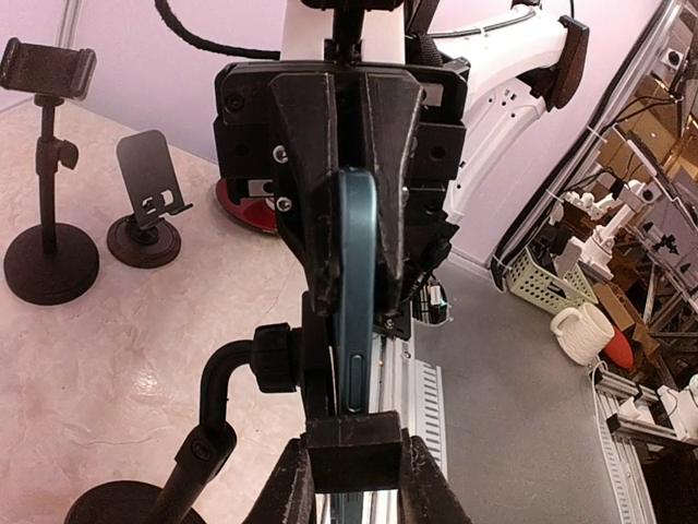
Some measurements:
Question: What is the distance between the camera and the phone seen at <358, 371>? Report lengths in millimeters.
Answer: 93

Question: What is the distance between the camera and the surface at <416, 217>? Report lengths in millimeters.
Answer: 165

Question: What is the distance between the camera and the surface at <376, 212>? Report lengths in millimeters.
Answer: 85

Question: What is the distance between the camera and the surface at <360, 243>? Report lengths in millimeters.
Answer: 84

Question: What is the distance between the camera and the surface at <609, 310>? Report lengths in millimeters.
Answer: 2549

